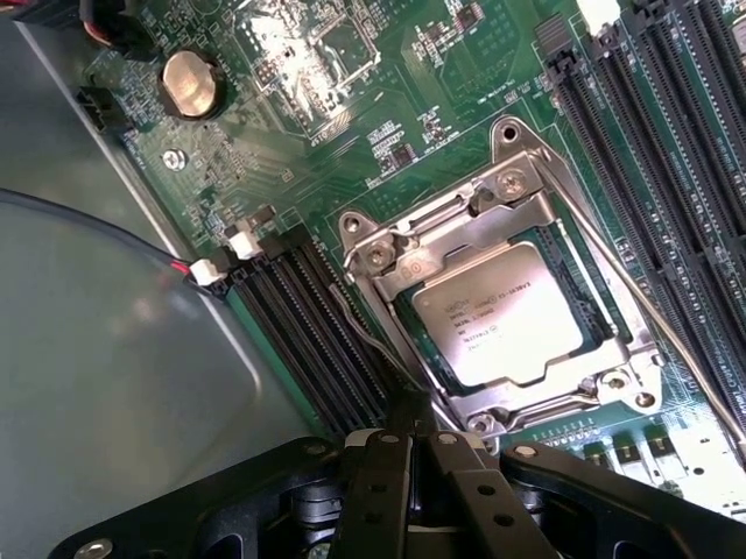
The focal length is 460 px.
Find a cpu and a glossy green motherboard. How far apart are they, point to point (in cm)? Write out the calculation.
Cpu: pixel (499, 315), depth ≈ 14.3 cm
Glossy green motherboard: pixel (386, 128), depth ≈ 14.1 cm
Gap across the image ≈ 6.8 cm
Depth gap = 14.3 - 14.1 = 0.2 cm
Straight-line distance = √(gap across the image² + depth gap²) = √(6.8² + 0.2²) = 6.8 cm
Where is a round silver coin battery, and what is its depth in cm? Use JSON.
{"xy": [190, 83], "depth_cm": 14.9}
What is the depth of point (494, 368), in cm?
15.1
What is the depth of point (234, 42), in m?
0.146
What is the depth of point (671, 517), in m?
0.077
